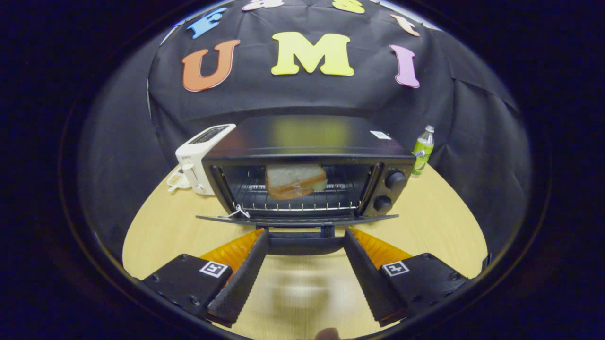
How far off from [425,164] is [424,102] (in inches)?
20.33

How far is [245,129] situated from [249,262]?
258 millimetres

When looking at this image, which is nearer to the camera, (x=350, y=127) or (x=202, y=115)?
(x=350, y=127)

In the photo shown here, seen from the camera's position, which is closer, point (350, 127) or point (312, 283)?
point (312, 283)

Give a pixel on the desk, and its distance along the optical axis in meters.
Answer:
(425, 222), 0.269 meters

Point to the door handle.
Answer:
(306, 244)

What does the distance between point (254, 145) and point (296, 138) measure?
62mm

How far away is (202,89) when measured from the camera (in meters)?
0.465

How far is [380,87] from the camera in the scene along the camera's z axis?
1.730ft

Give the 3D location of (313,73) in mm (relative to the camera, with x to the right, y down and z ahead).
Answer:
(28, -467, 499)

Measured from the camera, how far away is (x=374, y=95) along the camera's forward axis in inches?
21.77

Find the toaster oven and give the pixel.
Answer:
(307, 165)

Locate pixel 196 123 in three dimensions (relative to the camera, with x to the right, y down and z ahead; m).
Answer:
(-0.536, -0.270, 0.554)

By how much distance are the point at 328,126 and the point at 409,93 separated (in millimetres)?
653

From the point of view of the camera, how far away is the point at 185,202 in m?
0.321

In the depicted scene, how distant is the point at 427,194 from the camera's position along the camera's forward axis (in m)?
0.353

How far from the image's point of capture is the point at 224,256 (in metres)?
0.083

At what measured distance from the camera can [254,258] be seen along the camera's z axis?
0.099m

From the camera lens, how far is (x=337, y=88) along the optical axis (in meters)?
0.538

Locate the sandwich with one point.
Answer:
(295,181)

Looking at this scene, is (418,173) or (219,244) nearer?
(219,244)
